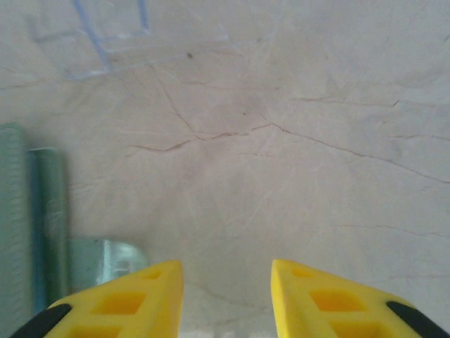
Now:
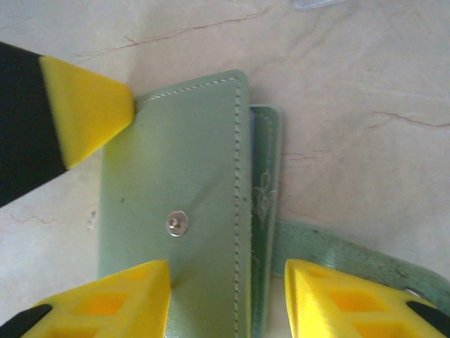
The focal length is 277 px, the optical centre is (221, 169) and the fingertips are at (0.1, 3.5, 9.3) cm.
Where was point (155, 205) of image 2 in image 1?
out of view
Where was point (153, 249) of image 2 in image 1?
out of view
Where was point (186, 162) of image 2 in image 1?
out of view
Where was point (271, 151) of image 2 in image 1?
[54, 182]
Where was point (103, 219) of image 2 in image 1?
out of view
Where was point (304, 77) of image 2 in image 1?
[76, 126]
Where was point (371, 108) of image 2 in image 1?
[125, 143]
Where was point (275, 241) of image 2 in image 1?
[69, 257]
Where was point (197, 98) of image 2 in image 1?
out of view
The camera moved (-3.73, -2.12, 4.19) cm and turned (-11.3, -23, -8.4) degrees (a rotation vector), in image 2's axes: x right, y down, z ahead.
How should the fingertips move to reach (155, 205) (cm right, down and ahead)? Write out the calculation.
Match in image 1: out of view, so can't triangulate
Depth by eye ≈ 10.7 cm
Right of the camera = (x - centre x) · depth / focal length = (155 - 221) · 10.7 / 277 = -2.5 cm
Down from the camera = (y - centre y) · depth / focal length = (205 - 169) · 10.7 / 277 = 1.4 cm
From the fingertips = (right, down, depth) - fingertips = (-2.5, 1.4, 10.7) - (0.1, 3.5, 9.3) = (-2.6, -2.1, 1.4) cm
Between the fingers? no
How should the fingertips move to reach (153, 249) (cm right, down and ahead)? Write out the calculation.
Match in image 1: out of view, so can't triangulate
Depth by eye ≈ 10.6 cm
Right of the camera = (x - centre x) · depth / focal length = (153 - 221) · 10.6 / 277 = -2.6 cm
Down from the camera = (y - centre y) · depth / focal length = (249 - 169) · 10.6 / 277 = 3.1 cm
From the fingertips = (right, down, depth) - fingertips = (-2.6, 3.1, 10.6) - (0.1, 3.5, 9.3) = (-2.7, -0.4, 1.3) cm
Between the fingers? maybe
